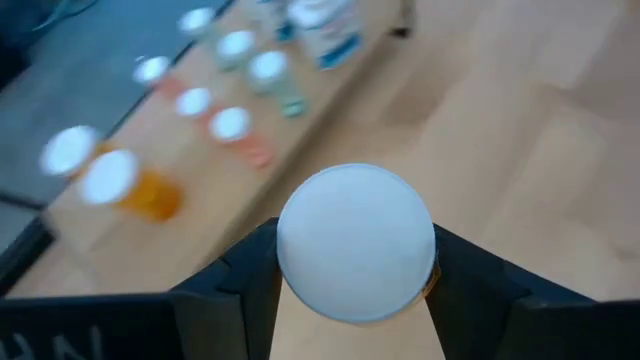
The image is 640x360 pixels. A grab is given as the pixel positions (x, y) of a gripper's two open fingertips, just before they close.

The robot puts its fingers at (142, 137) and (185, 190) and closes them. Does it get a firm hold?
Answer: No

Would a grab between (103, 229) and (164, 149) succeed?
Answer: Yes

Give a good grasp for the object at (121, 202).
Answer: [[114, 224], [155, 155]]

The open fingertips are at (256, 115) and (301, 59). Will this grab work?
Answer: Yes

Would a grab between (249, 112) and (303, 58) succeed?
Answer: Yes

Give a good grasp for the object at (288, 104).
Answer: [[255, 114], [301, 60]]

